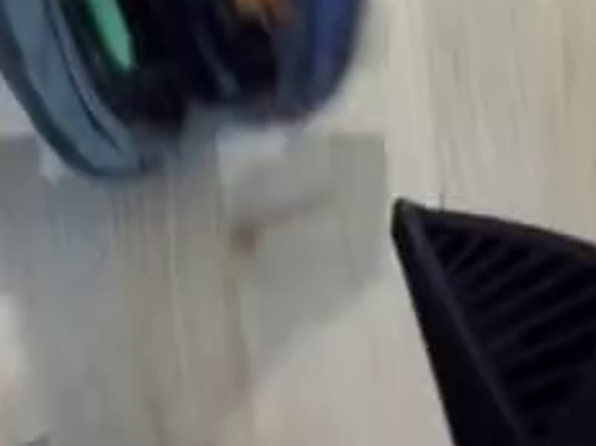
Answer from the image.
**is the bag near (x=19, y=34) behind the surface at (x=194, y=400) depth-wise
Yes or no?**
No.

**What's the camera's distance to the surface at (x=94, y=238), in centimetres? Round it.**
38

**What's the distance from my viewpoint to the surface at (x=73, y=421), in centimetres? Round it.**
39

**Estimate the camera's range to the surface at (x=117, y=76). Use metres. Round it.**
0.33

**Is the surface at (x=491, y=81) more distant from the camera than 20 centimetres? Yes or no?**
Yes.

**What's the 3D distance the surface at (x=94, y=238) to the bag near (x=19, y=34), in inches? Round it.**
4

